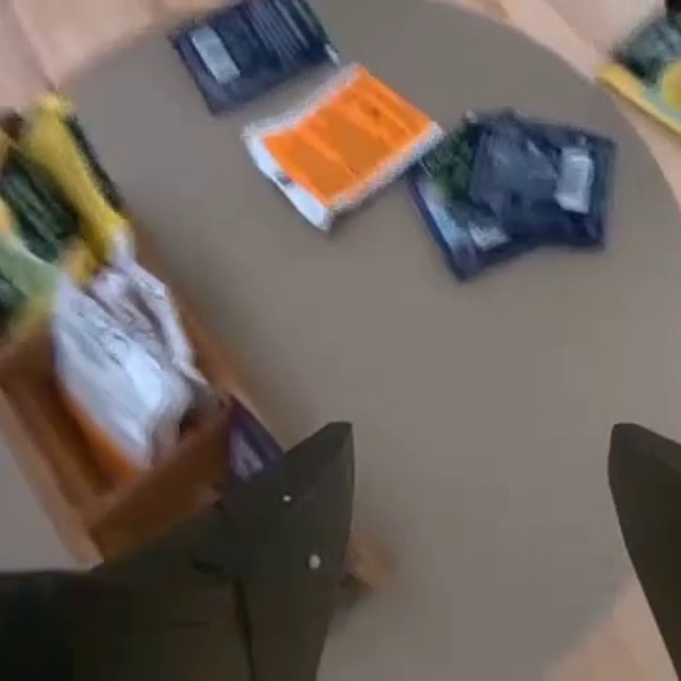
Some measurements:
**Question:** Looking at the picture, what's the actual width of the orange packet @ x=345, y=137 (cm)?
**Answer:** 7.9 centimeters

**Question:** How far does the orange packet @ x=345, y=137 lie from the point of view of this shot (cm)?
**Answer:** 30.6 centimeters

